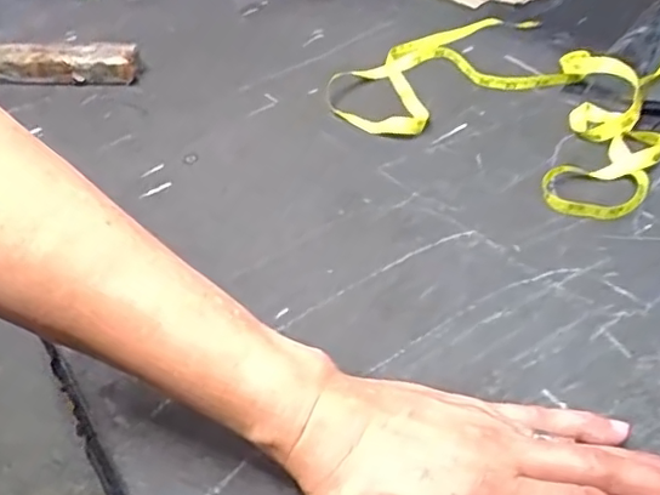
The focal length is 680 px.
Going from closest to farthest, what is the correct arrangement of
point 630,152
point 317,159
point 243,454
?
point 243,454 → point 630,152 → point 317,159

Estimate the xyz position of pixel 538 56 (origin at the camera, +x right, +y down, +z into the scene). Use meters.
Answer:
(0.197, -0.181, 0.650)

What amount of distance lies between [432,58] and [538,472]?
1.510 feet

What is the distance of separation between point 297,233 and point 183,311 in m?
0.196

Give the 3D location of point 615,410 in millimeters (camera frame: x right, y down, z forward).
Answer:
(143, 82, 339)

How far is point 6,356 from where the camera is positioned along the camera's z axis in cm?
166.8

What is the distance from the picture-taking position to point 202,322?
1.006ft

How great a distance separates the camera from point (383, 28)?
726 mm

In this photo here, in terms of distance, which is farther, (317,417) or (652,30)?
(652,30)

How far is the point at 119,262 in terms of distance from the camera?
11.93 inches

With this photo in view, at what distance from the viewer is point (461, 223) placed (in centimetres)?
46.5

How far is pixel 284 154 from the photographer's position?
22.40 inches

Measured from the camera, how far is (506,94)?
59.7 cm

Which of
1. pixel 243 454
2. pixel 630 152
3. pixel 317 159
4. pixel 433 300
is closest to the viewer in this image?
pixel 243 454

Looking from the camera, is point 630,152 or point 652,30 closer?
point 630,152

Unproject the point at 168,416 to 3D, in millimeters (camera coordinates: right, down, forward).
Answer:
(-90, 94, 378)

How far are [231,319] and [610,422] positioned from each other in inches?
7.38

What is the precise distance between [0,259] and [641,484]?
0.283m

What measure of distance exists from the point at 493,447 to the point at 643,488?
0.207ft

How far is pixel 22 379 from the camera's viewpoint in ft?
5.370

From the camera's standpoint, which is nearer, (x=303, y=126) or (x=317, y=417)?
(x=317, y=417)

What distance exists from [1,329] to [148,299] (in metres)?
1.562

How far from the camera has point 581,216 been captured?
454 millimetres
